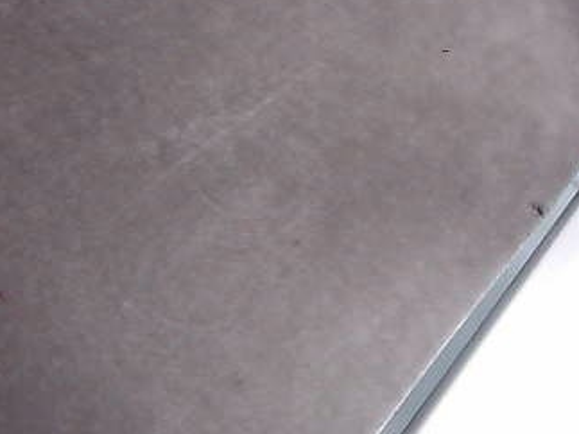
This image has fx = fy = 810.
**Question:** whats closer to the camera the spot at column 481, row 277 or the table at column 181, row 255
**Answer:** the table at column 181, row 255

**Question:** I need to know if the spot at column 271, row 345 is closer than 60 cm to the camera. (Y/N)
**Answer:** Y

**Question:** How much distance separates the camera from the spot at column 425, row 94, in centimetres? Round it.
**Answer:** 45 cm

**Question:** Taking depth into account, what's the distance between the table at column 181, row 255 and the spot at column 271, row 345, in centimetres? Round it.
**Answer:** 5 cm

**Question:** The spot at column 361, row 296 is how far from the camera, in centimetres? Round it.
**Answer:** 38 cm

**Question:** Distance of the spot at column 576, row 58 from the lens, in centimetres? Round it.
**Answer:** 52 cm

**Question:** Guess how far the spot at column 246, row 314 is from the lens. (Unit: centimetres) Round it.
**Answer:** 35 cm

